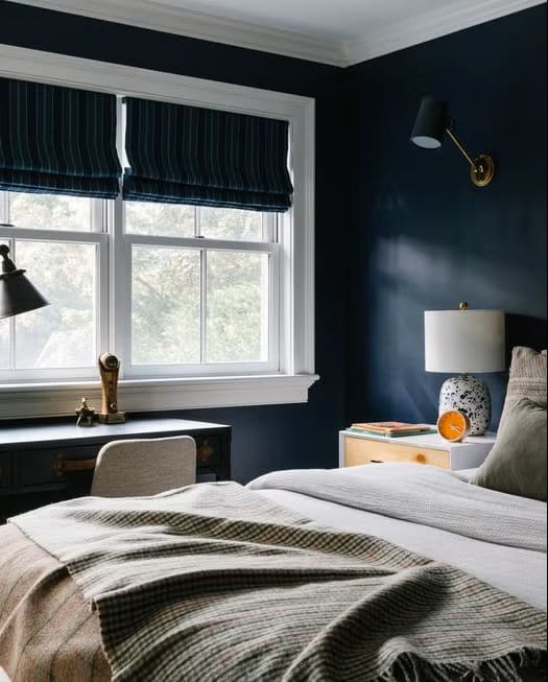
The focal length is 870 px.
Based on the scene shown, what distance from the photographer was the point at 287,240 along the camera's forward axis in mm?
4672

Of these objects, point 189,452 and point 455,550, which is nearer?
point 455,550

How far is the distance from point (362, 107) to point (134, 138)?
1.37 meters

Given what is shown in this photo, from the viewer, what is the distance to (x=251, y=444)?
4.55 metres

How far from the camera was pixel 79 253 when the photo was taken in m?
4.07

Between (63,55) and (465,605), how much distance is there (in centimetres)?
320

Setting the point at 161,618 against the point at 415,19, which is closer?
the point at 161,618

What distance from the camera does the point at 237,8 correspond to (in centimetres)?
416

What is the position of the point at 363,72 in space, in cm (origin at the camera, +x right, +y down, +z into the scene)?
(49, -147, 479)

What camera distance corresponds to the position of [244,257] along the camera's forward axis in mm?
4590

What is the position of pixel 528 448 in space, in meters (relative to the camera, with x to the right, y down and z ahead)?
(0.17, 0.07, 0.59)

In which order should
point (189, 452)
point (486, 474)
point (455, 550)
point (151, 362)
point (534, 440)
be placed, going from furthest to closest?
point (151, 362), point (189, 452), point (455, 550), point (486, 474), point (534, 440)

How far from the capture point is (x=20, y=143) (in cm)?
379

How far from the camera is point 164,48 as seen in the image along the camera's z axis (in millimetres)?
4203

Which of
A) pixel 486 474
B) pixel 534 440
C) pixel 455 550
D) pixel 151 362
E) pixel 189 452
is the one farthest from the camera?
pixel 151 362

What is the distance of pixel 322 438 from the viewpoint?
484 cm

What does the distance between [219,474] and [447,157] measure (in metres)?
1.89

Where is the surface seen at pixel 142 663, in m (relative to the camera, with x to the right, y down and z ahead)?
(-0.22, 0.55, 1.49)

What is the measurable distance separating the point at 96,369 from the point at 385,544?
2.54m

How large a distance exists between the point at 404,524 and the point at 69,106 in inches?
102

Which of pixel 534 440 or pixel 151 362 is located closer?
pixel 534 440

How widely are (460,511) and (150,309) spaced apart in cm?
253

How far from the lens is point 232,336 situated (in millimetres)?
4562
